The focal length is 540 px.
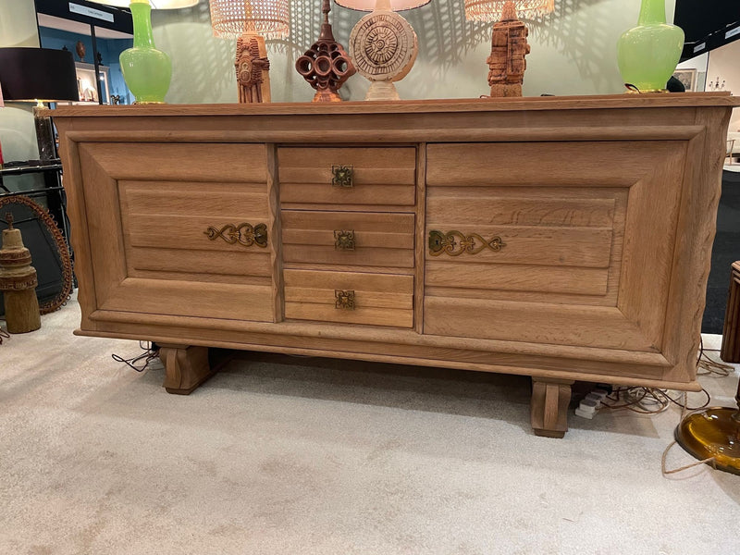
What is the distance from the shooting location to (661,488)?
43.9 inches

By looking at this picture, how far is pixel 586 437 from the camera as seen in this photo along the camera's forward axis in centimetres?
131

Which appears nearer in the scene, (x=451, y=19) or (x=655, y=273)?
(x=655, y=273)

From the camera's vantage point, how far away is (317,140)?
127 cm

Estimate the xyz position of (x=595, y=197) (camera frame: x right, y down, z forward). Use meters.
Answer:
(0.48, -0.17, 1.16)

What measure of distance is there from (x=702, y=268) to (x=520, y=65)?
652mm

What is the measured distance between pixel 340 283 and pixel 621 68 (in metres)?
0.83

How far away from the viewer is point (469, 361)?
1.31m

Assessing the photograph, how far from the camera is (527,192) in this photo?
119cm

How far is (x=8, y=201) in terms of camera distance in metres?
2.18

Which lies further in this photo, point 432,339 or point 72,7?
point 72,7

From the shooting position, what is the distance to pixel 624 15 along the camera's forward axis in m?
1.56

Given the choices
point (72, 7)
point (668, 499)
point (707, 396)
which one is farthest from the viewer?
point (72, 7)

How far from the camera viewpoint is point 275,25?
5.52 ft

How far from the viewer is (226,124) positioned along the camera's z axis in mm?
1307

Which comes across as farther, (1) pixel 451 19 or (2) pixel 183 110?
(1) pixel 451 19

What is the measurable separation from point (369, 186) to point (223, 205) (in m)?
0.38

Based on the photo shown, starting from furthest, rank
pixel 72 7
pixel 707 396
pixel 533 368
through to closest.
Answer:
pixel 72 7 > pixel 707 396 > pixel 533 368

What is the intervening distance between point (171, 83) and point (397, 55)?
0.92 metres

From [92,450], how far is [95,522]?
0.29 metres

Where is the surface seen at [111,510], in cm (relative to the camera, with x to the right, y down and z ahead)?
(-50, 45, 106)

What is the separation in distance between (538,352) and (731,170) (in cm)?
165

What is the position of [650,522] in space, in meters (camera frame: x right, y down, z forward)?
(0.52, 0.46, 1.01)
